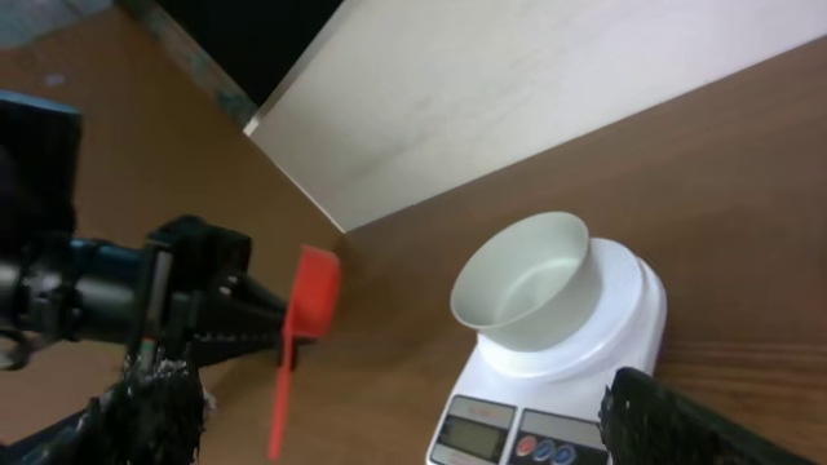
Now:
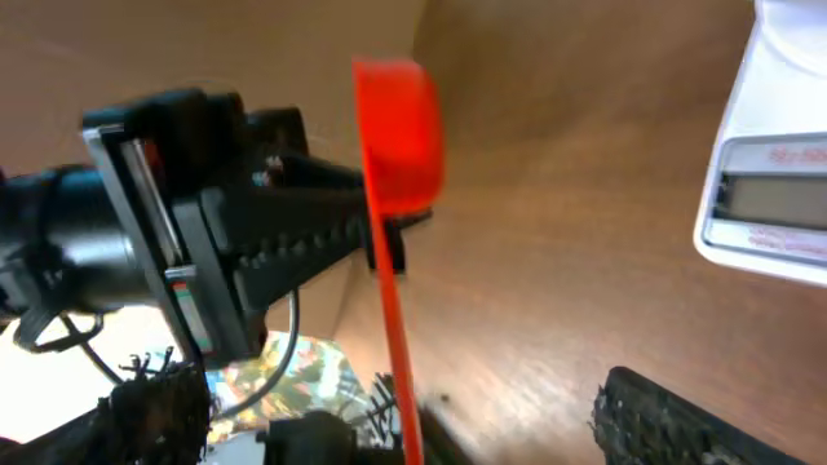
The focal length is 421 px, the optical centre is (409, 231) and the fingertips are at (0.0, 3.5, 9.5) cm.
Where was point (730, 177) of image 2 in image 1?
[450, 417]
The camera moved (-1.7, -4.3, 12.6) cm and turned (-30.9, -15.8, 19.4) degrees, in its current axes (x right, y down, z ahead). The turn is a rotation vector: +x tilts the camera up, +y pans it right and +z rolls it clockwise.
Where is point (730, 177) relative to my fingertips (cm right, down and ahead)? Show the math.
In image 1: (450, 417)
Lens distortion: small
Without the rotation = (450, 417) rotated by (30.9, 15.8, -19.4) degrees = (589, 142)
Disparity in x = 589 - 730 = -141 px
Pixels from centre = 589 - 409 = 180 px
Depth = (focal length * move right - pixels from centre * move ahead) / disparity = (421 * (-1.7) - 180 * 12.6) / (-141) = (-715.7 - 2268) / (-141) = -2983.7 / (-141) = 21.2 cm
Right of the camera ~ 16.4 cm
Down from the camera ~ -2.8 cm
From the fingertips = (right, down, depth) - fingertips = (16.4, -2.8, 21.2) - (0.0, 3.5, 9.5) = (16.4, -6.3, 11.7) cm
Between the fingers? no
